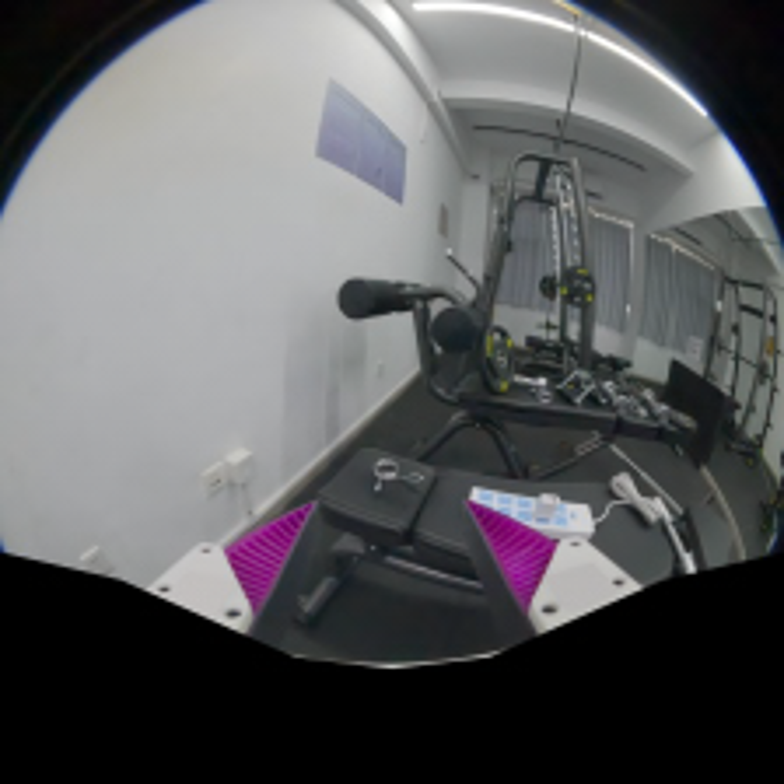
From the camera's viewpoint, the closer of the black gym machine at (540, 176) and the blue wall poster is the blue wall poster.
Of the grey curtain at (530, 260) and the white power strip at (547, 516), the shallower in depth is the white power strip.
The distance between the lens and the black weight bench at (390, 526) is fifty-nine centimetres.
